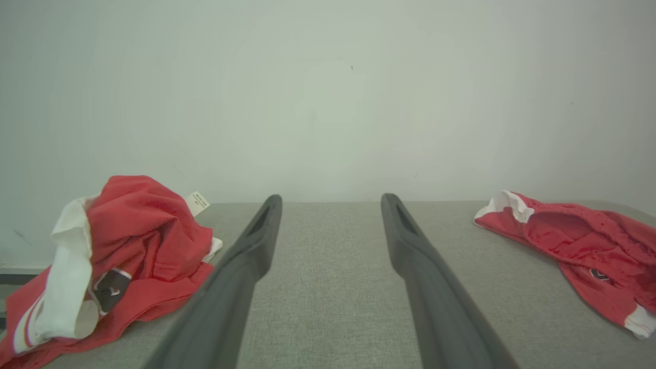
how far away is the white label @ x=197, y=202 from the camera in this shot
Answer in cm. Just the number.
32.6

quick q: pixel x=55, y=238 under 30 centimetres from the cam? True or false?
true

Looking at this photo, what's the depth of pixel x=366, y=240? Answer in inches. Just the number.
13.8

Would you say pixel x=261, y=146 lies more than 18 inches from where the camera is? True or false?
true

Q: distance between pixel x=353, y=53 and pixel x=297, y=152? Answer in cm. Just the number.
24.3

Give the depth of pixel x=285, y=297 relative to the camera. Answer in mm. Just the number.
259

